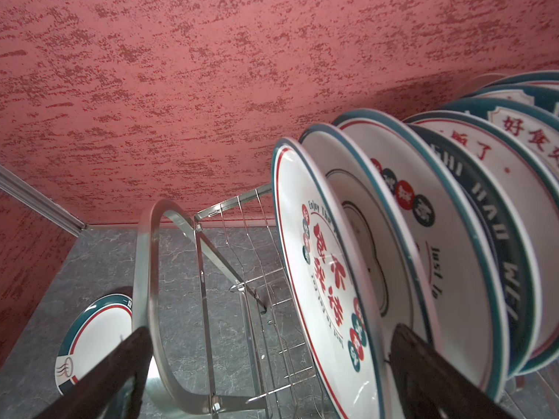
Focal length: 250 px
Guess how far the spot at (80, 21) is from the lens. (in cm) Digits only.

32.1

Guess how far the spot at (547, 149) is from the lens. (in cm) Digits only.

14.9

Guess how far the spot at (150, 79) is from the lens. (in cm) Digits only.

38.3

